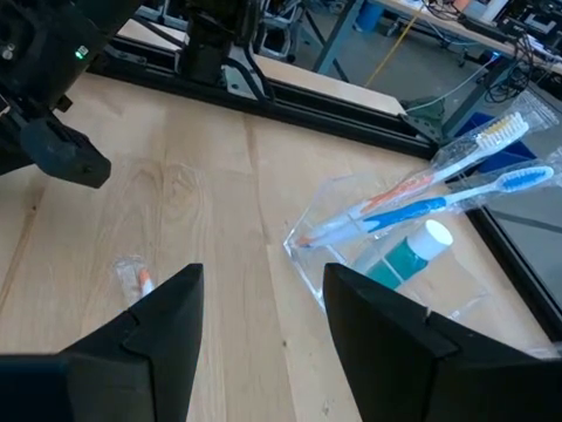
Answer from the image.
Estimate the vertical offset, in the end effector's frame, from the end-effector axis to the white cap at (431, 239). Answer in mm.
down by 53 millimetres
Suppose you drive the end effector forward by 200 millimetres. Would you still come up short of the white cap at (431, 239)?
no
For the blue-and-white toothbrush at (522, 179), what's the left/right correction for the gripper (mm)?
right by 191 millimetres
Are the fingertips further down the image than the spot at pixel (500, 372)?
no
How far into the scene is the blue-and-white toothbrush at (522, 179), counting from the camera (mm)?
256 millimetres
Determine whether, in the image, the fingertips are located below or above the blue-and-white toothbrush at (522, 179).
below
